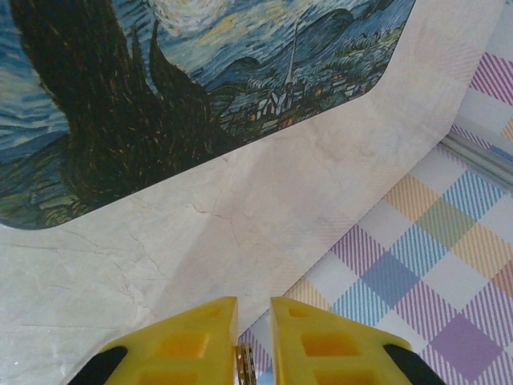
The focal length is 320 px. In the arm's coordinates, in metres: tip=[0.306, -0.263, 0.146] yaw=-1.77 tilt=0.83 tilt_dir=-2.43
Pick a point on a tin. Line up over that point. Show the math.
Tin: pixel (160, 97)
Where the gripper would land: (79, 109)
Error right in the image ≈ 0.011 m
Error up in the image ≈ 0.042 m
Image right, in the arm's axes = (cos(yaw), sin(yaw)) = (cos(-1.77), sin(-1.77)) = (-0.198, -0.980)
Image up, in the arm's axes = (-sin(yaw), cos(yaw)) = (0.980, -0.198)
Move = error right · image right + error up · image up = 0.011 · (-0.198, -0.980) + 0.042 · (0.980, -0.198) = (0.039, -0.019) m
New position = tip + move = (0.306, -0.263) + (0.039, -0.019) = (0.345, -0.282) m
Distance to move = √(0.039² + (-0.019)²) = 0.043 m
Lined up before moving (within 0.02 m)? 0.043 ≥ 0.02, so no
